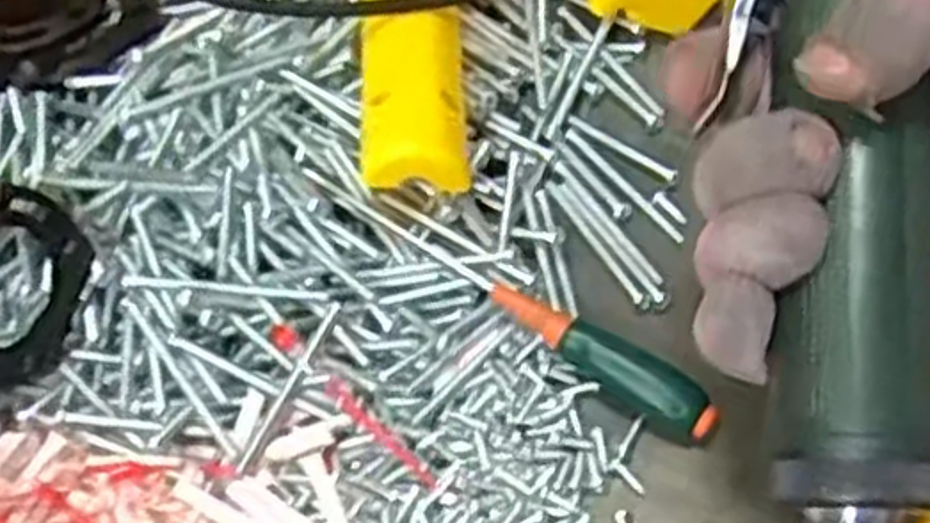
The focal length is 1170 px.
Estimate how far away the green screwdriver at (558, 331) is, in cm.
35.6
